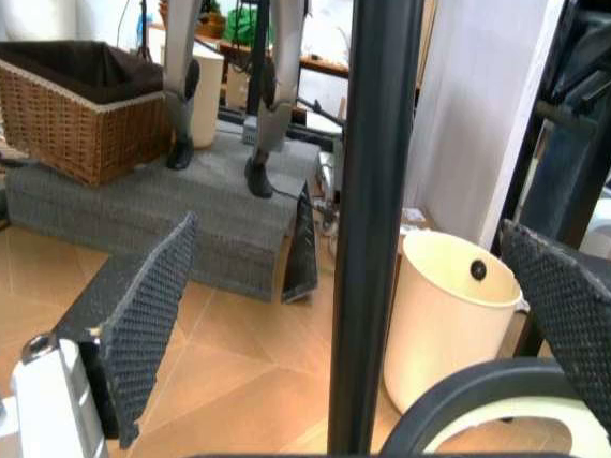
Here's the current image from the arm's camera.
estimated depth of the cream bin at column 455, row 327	586 mm
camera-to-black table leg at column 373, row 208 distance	246 mm
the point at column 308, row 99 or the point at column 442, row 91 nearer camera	the point at column 442, row 91
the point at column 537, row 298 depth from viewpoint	104 mm
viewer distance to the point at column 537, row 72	639 mm
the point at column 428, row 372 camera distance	634 mm
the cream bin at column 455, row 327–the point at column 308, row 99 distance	1849 mm
